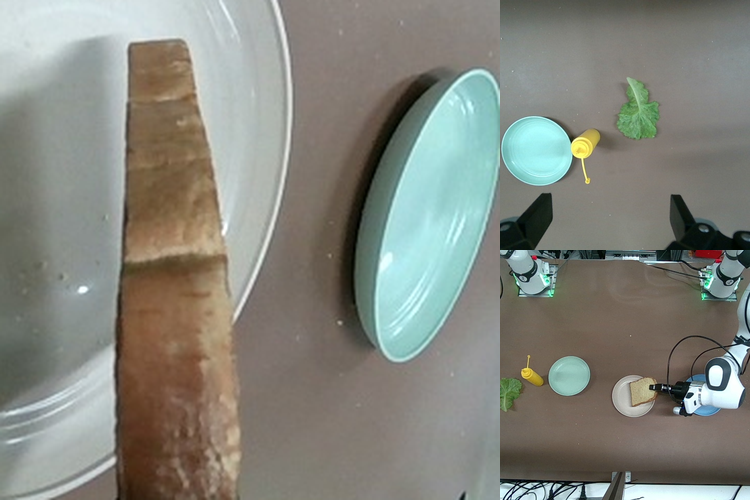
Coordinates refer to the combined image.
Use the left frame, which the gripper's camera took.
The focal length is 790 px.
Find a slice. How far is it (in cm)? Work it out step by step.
Location: (180, 367)
Edges: (116, 333), (232, 331)
Apparent size = √((232 - 116)² + (333 - 331)²) = 116 px
Real size ≈ 1.7 cm
Distance = focal length · real size / apparent size = 790 · 1.7 / 116 = 11.6 cm
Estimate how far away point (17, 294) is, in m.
0.24
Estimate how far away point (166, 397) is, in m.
0.11
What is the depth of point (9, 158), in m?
0.23
